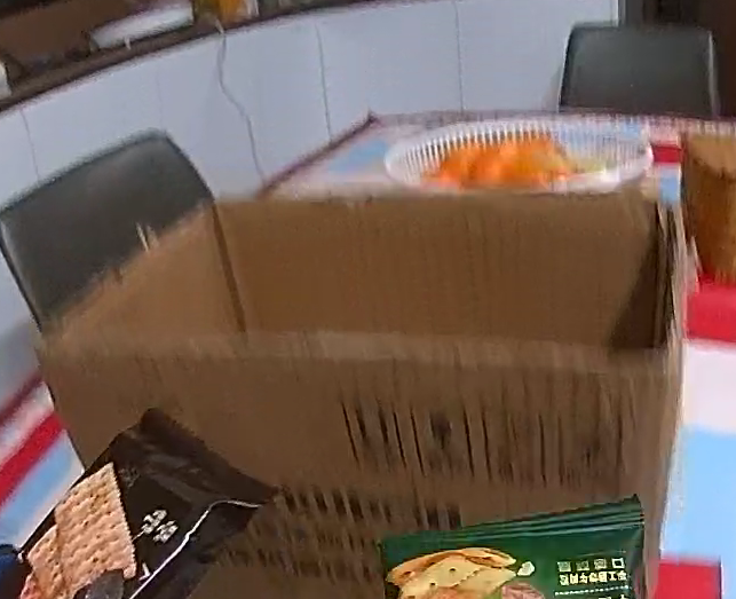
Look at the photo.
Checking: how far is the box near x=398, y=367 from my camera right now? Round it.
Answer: 0.19 meters
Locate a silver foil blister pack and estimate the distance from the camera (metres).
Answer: I'd need a view that shows the silver foil blister pack, and this one doesn't.
